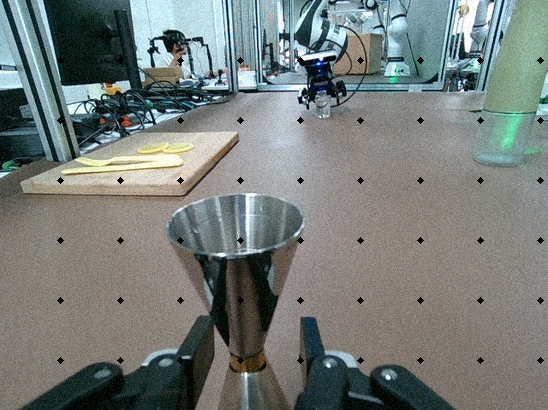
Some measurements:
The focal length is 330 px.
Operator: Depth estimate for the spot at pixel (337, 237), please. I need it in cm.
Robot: 32.8 cm
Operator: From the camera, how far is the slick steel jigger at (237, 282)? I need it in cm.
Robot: 9.7 cm
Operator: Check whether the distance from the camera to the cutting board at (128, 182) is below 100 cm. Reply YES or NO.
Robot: YES
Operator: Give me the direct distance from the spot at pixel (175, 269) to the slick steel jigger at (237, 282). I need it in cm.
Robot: 20.4 cm
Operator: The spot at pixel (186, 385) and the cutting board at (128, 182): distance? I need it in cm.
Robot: 37.7 cm
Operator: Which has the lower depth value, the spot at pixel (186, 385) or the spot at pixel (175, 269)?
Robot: The spot at pixel (186, 385)
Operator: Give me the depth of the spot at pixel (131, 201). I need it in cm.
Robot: 42.3 cm
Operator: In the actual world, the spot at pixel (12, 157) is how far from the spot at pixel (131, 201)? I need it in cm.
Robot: 43.3 cm
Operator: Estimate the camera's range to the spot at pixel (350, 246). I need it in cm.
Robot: 31.2 cm
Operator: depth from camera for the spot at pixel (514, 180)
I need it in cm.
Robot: 46.3 cm
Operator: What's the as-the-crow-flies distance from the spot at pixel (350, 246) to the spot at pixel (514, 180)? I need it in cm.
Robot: 31.4 cm
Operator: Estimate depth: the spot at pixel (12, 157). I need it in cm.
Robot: 66.2 cm
